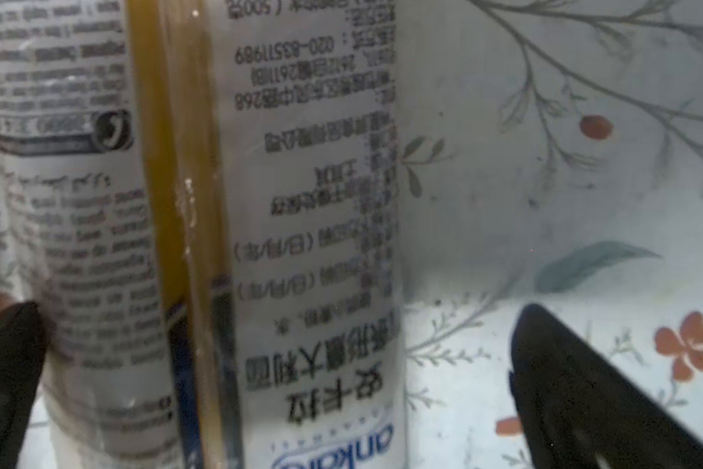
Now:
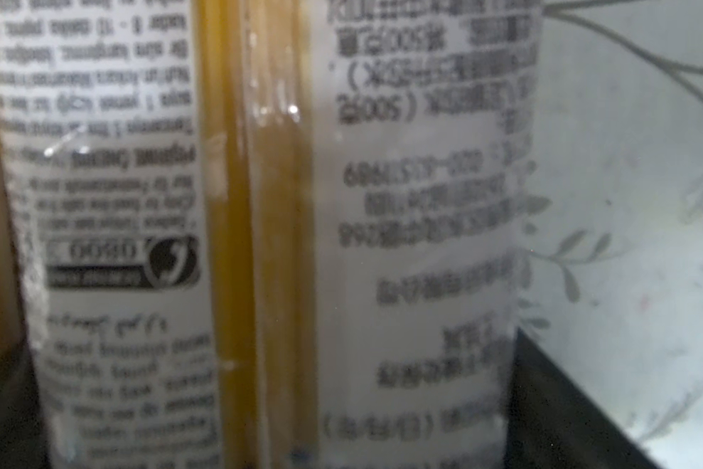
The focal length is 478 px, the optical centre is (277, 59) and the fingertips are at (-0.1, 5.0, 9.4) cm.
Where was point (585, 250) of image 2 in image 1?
[424, 153]
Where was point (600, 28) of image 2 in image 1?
out of view
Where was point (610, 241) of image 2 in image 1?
[443, 146]
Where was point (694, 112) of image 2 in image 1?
[505, 41]
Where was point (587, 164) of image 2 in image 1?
[424, 82]
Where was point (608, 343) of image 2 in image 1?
[446, 232]
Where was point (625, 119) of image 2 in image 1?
[452, 46]
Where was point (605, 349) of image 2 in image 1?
[444, 237]
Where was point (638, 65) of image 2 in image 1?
[460, 2]
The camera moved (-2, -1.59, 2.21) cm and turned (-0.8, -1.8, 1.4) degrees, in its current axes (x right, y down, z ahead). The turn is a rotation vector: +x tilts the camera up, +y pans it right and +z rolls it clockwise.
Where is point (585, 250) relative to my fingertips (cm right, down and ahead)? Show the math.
Same point in image 1: (424, 153)
Lens distortion: small
Corrected for the turn = (424, 153) rotated by (0.8, 1.8, -1.4) degrees = (442, 143)
Parallax in x = 442 - 585 = -143 px
Pixels from centre = 442 - 277 = 165 px
Depth = (focal length * move right - pixels from centre * move ahead) / parallax = (478 * (-2) - 165 * 2.21) / (-143) = (-956 - 364.65) / (-143) = -1320.65 / (-143) = 9.2 cm
Right of the camera ≈ 6.0 cm
Down from the camera ≈ 3.5 cm
Offset = (right, down, depth) - fingertips = (6.0, 3.5, 9.2) - (-0.1, 5.0, 9.4) = (6.1, -1.5, -0.2) cm
Would closing now pinch that exact spot? no
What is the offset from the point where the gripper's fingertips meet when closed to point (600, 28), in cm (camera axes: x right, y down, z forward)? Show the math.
Same point in image 1: out of view, so can't triangulate
Depth by eye ≈ 8.5 cm
Right of the camera = (x - centre x) * depth / focal length = (600 - 277) * 8.5 / 478 = 5.7 cm
Down from the camera = (y - centre y) * depth / focal length = (28 - 59) * 8.5 / 478 = -0.6 cm
Offset = (right, down, depth) - fingertips = (5.7, -0.6, 8.5) - (-0.1, 5.0, 9.4) = (5.8, -5.6, -0.9) cm
Would closing now pinch that exact spot? no
